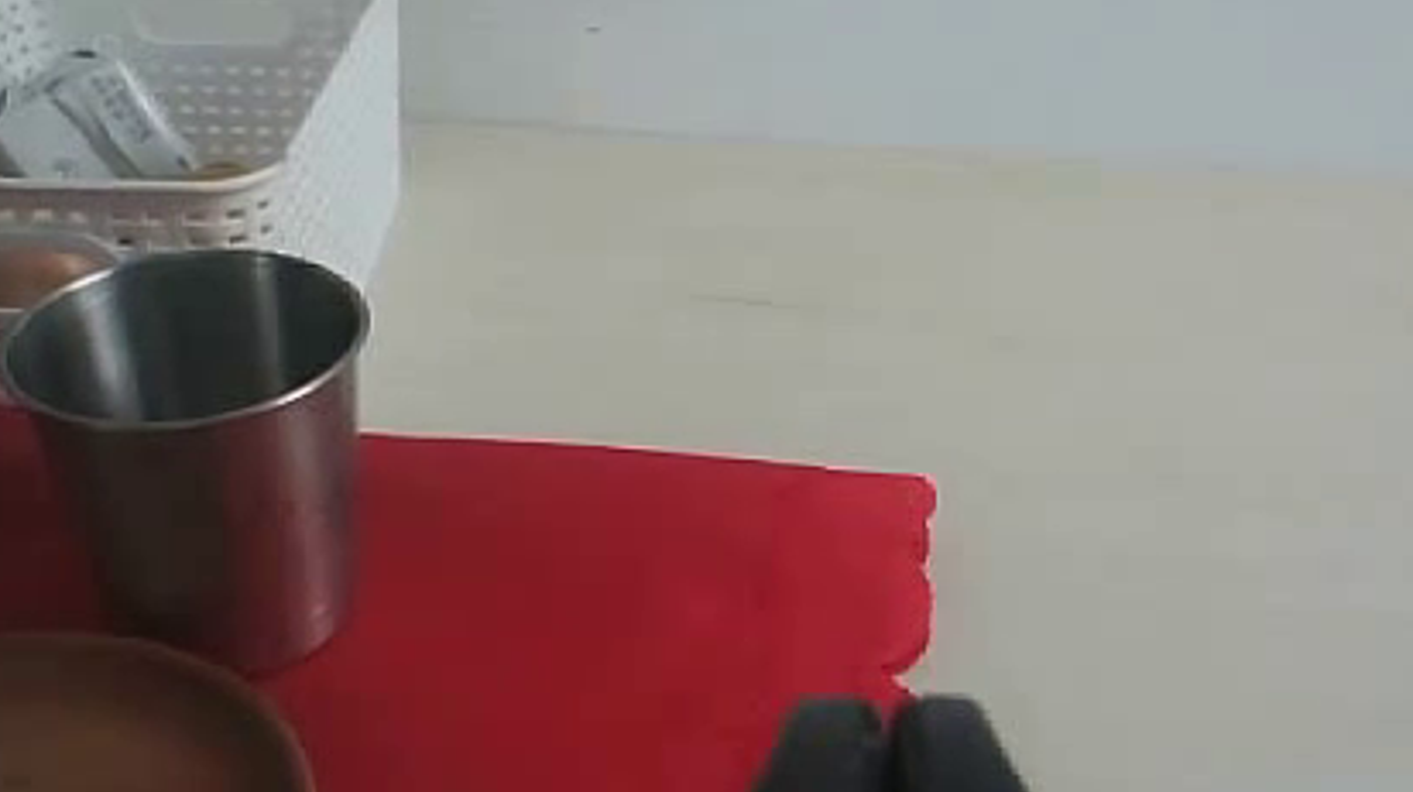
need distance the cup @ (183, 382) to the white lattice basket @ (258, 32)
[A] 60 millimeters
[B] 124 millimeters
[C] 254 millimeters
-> C
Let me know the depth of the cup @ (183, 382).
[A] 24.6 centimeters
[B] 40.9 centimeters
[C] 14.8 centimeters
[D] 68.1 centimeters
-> B
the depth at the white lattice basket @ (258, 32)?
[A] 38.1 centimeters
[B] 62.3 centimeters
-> B
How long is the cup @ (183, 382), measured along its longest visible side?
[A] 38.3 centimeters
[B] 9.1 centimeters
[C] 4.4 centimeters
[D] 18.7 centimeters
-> B
